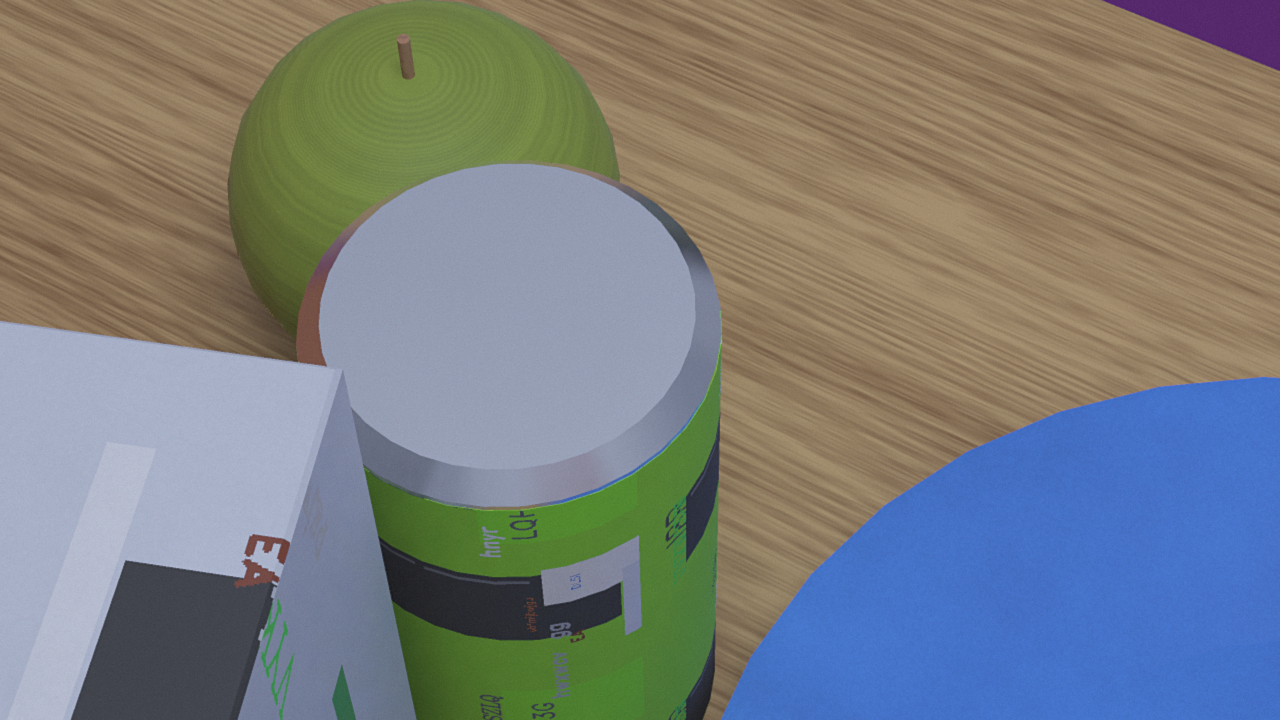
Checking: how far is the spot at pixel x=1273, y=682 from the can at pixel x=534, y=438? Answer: 181 mm.
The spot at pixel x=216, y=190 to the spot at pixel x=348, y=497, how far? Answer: 226 mm.
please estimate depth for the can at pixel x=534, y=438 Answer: 353 mm.
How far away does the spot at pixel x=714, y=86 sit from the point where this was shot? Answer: 553 mm.
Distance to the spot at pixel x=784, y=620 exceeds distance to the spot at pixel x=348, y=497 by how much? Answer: 126 mm.
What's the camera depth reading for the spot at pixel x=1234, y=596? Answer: 467 mm.
